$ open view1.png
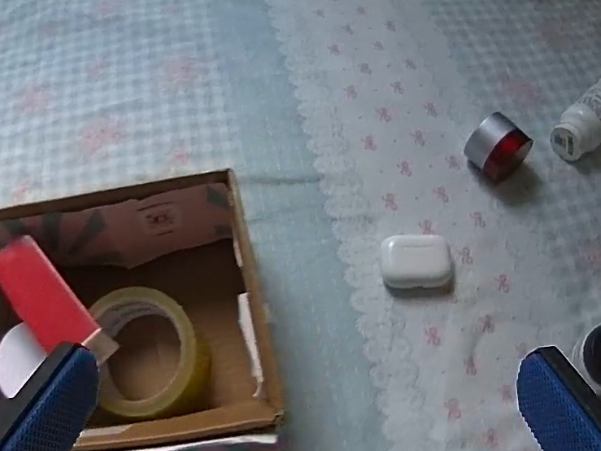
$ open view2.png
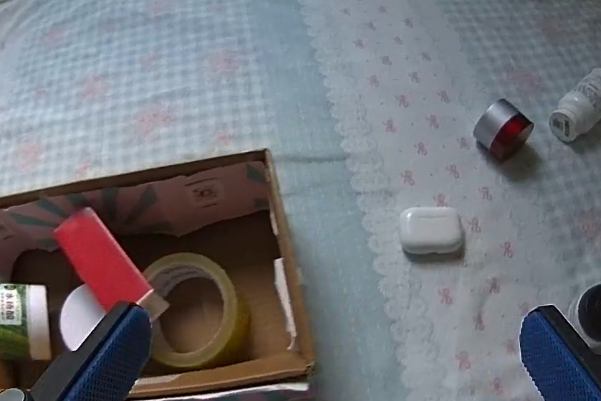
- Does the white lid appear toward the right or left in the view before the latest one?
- left
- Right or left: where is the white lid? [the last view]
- left
